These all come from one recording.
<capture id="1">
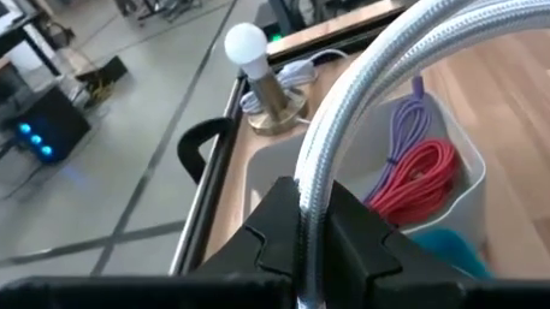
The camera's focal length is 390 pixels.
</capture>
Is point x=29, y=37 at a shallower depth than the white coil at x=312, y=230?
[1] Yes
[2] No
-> [2] No
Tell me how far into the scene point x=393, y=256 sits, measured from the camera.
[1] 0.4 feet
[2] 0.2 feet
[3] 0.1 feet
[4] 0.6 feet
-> [2] 0.2 feet
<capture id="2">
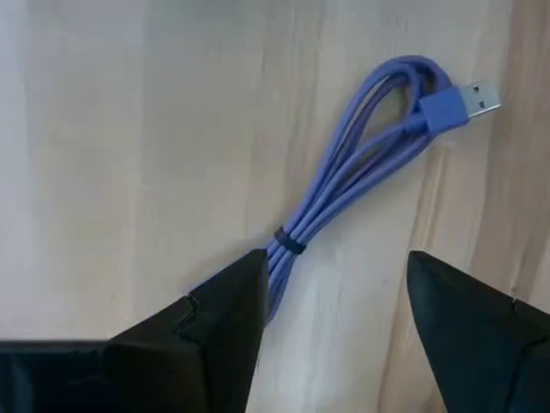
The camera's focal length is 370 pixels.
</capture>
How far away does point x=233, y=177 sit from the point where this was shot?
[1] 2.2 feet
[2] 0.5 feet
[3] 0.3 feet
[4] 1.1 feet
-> [2] 0.5 feet
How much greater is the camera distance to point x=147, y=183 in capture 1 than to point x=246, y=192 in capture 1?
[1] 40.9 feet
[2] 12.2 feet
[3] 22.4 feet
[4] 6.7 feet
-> [4] 6.7 feet
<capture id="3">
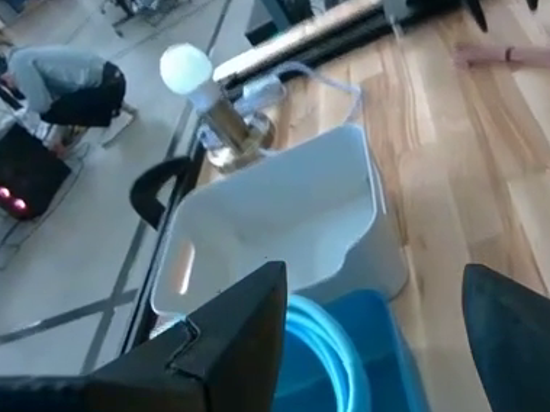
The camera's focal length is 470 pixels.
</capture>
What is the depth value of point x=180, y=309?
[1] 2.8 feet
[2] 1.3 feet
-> [2] 1.3 feet
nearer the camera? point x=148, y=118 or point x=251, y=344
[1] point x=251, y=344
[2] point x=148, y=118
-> [1] point x=251, y=344
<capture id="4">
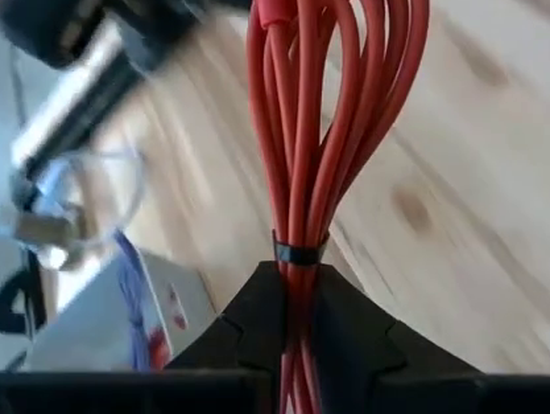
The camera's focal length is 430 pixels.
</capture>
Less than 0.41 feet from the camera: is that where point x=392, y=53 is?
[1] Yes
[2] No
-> [1] Yes
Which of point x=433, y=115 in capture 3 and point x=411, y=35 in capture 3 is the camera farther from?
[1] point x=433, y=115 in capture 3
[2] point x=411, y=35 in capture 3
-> [2] point x=411, y=35 in capture 3
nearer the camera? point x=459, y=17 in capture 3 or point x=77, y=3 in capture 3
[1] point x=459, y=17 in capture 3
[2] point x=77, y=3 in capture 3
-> [1] point x=459, y=17 in capture 3
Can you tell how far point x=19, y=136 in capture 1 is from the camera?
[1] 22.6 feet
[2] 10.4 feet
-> [2] 10.4 feet
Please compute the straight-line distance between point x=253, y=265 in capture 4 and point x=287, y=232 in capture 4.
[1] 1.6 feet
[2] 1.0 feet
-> [2] 1.0 feet
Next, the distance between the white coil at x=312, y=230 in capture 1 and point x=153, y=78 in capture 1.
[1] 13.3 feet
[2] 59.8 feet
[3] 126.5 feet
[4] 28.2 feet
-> [1] 13.3 feet
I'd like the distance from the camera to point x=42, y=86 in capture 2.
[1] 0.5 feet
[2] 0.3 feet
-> [1] 0.5 feet
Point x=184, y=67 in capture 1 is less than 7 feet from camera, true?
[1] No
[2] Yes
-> [1] No
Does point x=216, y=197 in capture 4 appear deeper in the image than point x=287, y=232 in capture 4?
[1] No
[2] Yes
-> [2] Yes
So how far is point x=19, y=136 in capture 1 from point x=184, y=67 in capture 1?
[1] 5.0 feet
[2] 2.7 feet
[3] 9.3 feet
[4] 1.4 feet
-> [1] 5.0 feet
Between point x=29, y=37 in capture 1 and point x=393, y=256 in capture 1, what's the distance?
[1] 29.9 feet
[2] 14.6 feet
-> [2] 14.6 feet
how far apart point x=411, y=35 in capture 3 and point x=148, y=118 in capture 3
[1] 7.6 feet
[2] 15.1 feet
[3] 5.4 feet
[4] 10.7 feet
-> [4] 10.7 feet
